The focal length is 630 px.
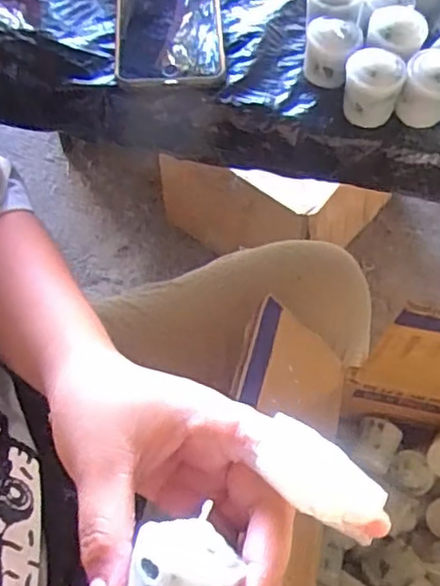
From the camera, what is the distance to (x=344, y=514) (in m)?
0.22

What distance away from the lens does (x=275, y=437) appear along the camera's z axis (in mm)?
236

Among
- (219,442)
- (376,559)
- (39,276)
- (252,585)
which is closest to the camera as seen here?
(252,585)

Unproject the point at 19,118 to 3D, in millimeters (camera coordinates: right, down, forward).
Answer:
(-156, -135, 477)

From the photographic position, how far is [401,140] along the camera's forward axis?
1.393ft

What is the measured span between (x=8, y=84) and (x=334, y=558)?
45.1 centimetres

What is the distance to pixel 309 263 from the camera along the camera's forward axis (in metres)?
0.56

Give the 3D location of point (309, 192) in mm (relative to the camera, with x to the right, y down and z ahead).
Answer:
(131, -149, 912)

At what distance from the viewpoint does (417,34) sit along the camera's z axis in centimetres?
40.4

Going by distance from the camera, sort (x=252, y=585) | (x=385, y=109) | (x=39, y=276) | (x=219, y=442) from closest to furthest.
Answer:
(x=252, y=585), (x=219, y=442), (x=39, y=276), (x=385, y=109)

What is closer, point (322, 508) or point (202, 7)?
point (322, 508)

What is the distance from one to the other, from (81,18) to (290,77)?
0.17 metres

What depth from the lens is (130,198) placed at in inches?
48.75

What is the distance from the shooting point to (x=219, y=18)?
0.47 metres

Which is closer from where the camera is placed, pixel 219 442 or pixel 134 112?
pixel 219 442

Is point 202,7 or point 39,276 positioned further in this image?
point 202,7

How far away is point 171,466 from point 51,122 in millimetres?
309

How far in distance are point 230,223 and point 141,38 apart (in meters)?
0.54

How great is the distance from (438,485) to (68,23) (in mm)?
496

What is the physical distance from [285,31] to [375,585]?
44.6cm

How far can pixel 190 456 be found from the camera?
0.26 metres

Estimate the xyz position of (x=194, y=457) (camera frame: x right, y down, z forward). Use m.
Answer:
(-0.010, 0.066, 0.256)

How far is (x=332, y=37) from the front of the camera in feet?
1.36
